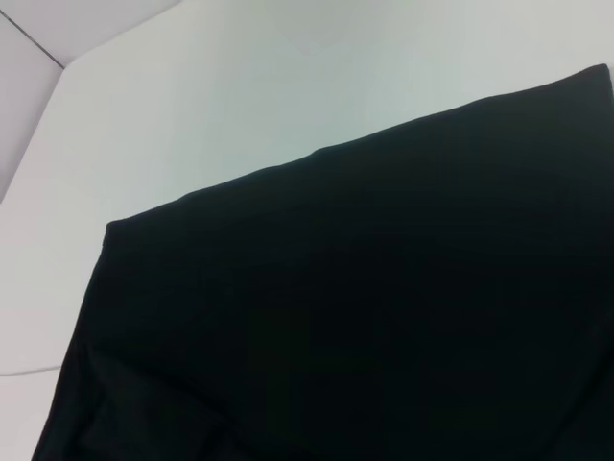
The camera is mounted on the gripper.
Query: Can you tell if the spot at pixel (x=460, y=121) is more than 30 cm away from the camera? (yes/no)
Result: yes
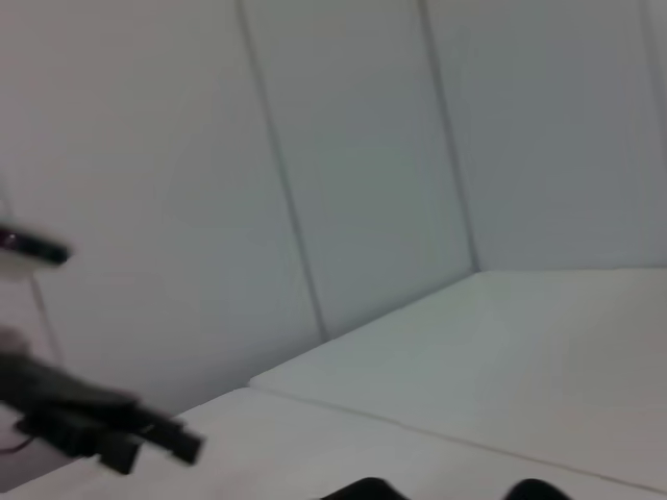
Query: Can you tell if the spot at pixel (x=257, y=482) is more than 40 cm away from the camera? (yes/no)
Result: yes
